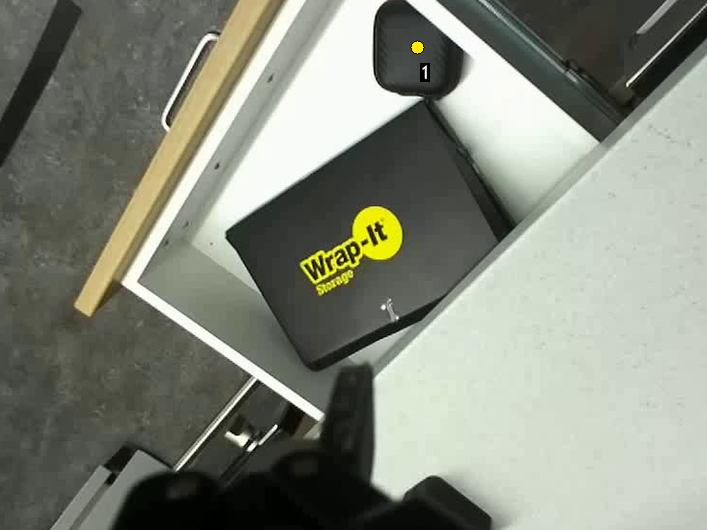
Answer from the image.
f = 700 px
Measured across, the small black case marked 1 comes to 81 mm.
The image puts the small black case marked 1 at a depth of 573 mm.
